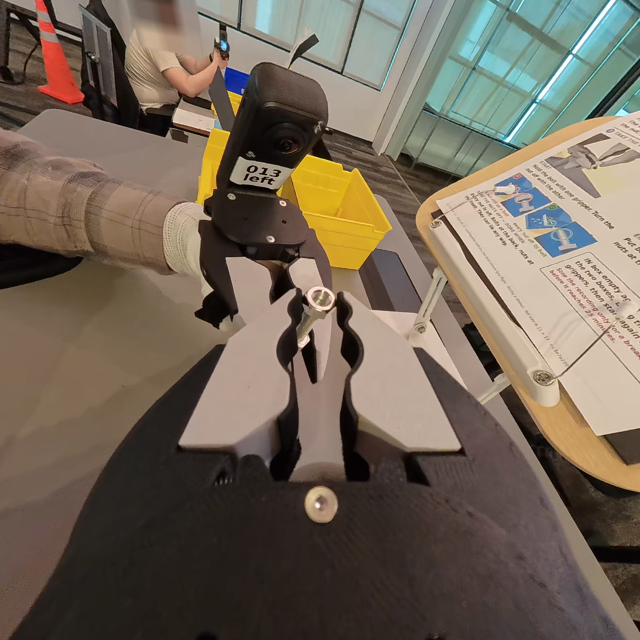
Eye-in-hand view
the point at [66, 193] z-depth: 245 millimeters.
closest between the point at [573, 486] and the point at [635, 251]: The point at [635, 251].
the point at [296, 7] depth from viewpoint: 3569 millimeters.
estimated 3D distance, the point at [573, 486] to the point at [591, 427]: 2344 millimeters.
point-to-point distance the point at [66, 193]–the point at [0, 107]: 3291 millimeters.
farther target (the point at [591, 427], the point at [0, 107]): The point at [0, 107].
